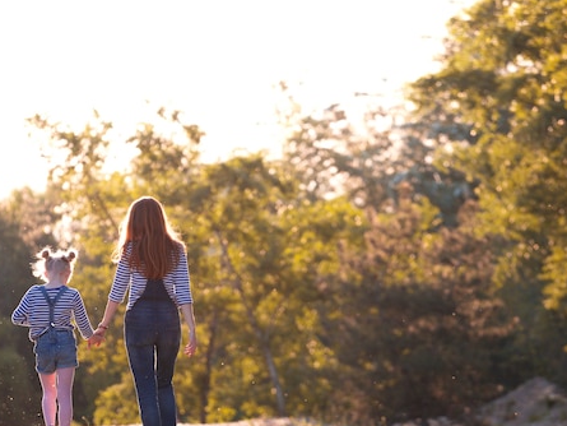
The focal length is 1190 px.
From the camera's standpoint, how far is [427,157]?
6313 cm

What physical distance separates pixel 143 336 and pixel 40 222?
38113 millimetres

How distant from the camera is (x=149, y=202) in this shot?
394 inches

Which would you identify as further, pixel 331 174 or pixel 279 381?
pixel 331 174

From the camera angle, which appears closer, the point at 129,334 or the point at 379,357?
the point at 129,334

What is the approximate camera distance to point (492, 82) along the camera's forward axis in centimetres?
2915

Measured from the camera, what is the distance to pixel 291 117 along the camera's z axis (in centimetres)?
6534

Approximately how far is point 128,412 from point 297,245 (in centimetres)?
737

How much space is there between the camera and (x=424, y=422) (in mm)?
31775

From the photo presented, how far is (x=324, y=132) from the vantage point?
66.0m

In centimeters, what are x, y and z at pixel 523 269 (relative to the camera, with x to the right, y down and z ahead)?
(783, 186, 3929)

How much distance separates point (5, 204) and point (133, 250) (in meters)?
38.5

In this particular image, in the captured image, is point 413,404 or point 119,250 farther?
point 413,404

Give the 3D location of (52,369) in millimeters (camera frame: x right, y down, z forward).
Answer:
(-2019, 1367, 10357)

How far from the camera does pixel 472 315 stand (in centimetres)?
3130

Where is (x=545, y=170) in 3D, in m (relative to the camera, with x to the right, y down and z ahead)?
(5.44, -0.88, 24.97)

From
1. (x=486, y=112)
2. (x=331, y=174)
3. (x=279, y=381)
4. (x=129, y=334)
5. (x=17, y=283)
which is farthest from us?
(x=331, y=174)

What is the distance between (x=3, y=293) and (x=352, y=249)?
55.1ft

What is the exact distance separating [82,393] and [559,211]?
25270 mm

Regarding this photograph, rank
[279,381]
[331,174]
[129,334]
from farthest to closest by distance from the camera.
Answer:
[331,174] > [279,381] > [129,334]

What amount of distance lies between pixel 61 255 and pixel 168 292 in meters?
1.07

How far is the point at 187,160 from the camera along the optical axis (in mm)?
29927

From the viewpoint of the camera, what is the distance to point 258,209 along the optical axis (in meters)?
31.9
